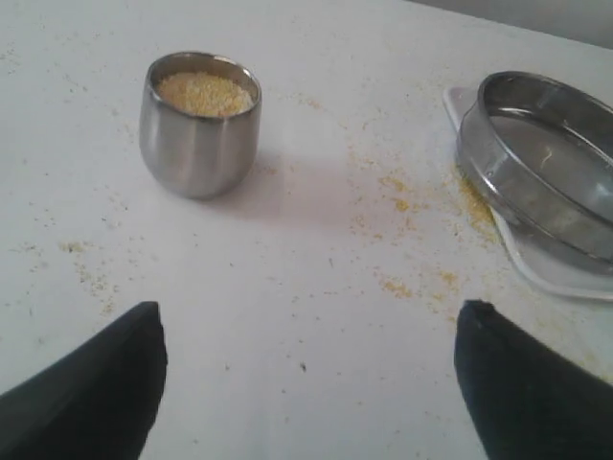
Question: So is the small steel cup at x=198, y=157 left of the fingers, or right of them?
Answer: left

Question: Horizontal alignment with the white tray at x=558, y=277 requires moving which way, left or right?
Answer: right

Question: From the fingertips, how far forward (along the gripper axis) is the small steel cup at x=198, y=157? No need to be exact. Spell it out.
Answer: one hundred sixty-five millimetres

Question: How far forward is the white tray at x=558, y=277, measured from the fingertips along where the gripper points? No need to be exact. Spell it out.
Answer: two hundred fifteen millimetres

